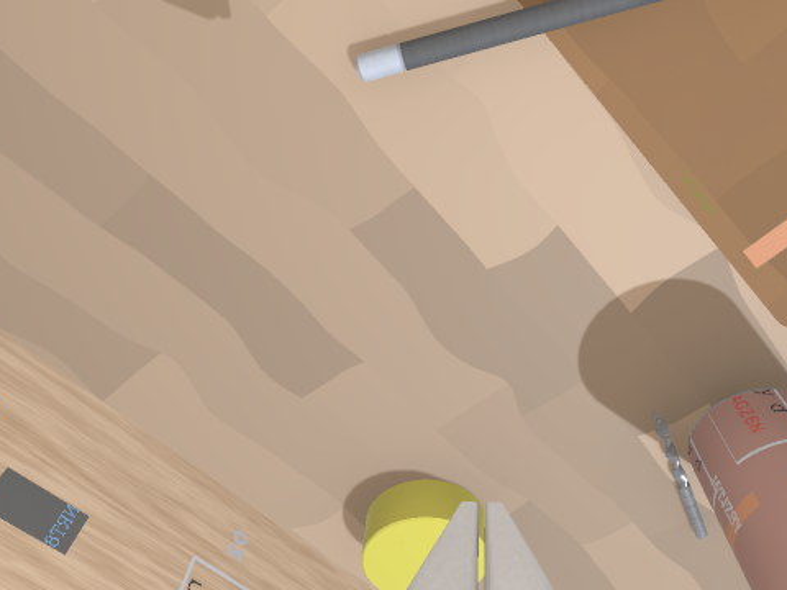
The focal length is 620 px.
For the fingertips to be even with the cylinder @ x=410, y=530, the arm must advance 4.3 inches.
For the fingertips to be even with pixel x=220, y=159, the arm must advance 5.0 inches.
For the fingertips to be even with the drill bit, the arm must advance 5.3 inches.
For the fingertips to be even with the pen, the arm must advance 4.8 inches.
For the fingertips to be even with pixel x=232, y=285, the arm must advance 5.0 inches.
